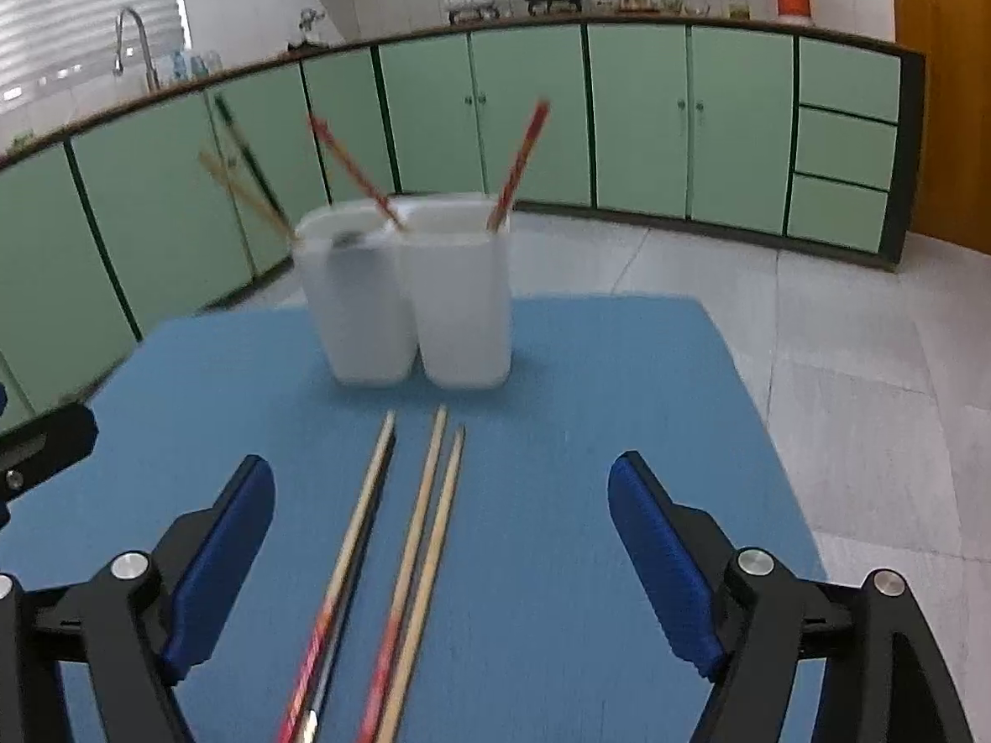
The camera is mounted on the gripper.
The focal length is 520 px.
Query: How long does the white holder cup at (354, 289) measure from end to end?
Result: 14 cm
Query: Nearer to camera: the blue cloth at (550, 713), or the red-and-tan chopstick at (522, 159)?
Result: the blue cloth
